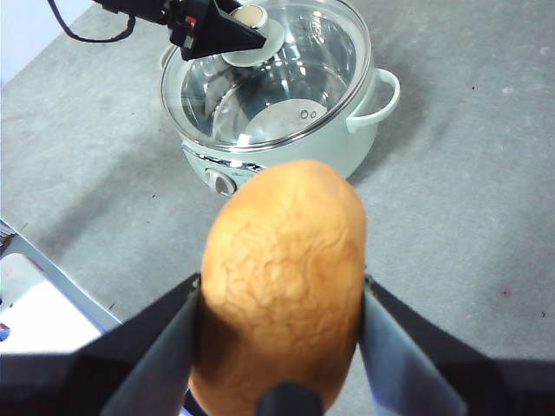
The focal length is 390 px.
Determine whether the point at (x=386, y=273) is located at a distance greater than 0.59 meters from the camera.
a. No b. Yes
a
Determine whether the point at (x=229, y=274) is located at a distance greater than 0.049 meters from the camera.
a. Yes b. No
a
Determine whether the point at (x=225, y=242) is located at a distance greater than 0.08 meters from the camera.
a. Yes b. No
a
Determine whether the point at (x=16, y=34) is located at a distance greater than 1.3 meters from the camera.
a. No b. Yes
a
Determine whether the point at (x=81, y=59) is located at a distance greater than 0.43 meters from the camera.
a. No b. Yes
b
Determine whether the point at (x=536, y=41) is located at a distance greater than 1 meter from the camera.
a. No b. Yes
a
